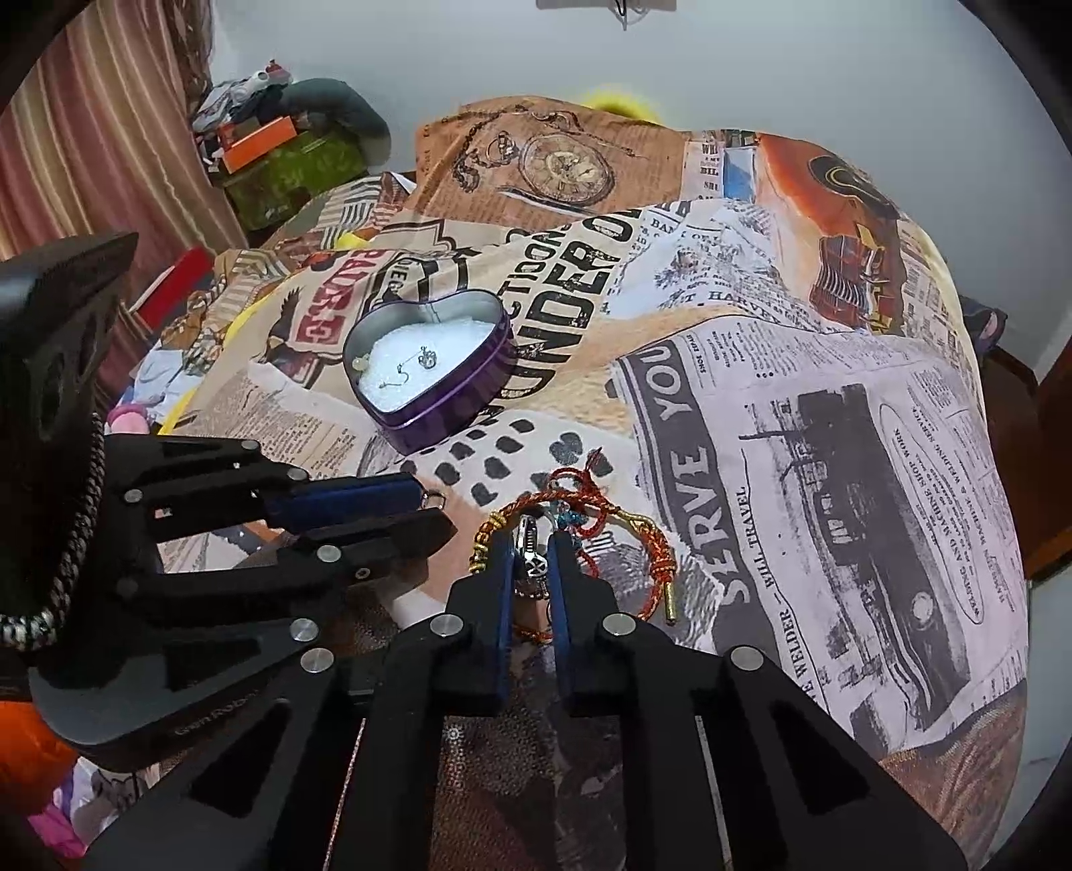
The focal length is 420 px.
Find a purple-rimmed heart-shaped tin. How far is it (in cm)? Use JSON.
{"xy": [448, 407], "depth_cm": 20.9}
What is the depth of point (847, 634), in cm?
10.7
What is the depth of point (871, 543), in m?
0.131
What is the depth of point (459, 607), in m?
0.090
